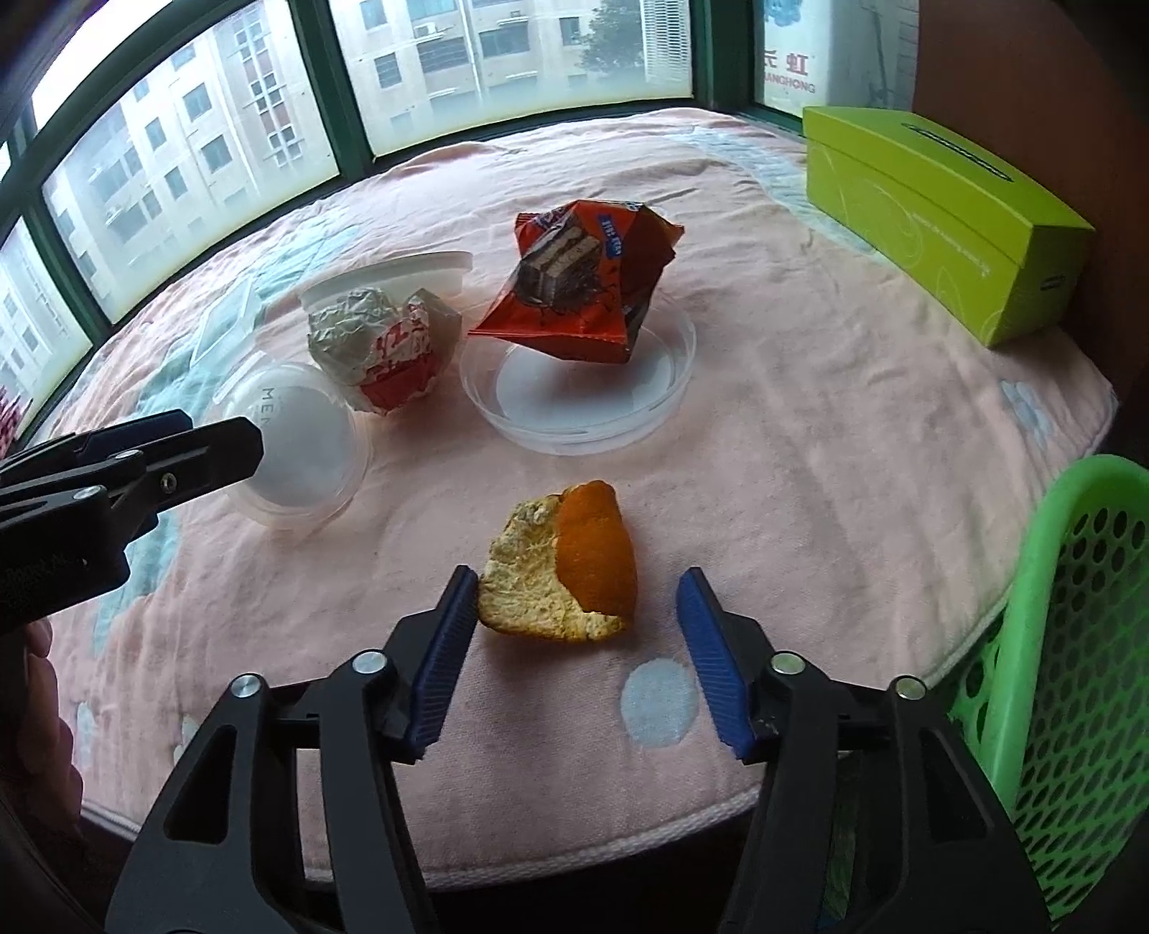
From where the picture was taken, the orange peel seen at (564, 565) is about 11 cm away.
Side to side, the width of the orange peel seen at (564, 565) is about 4 cm.
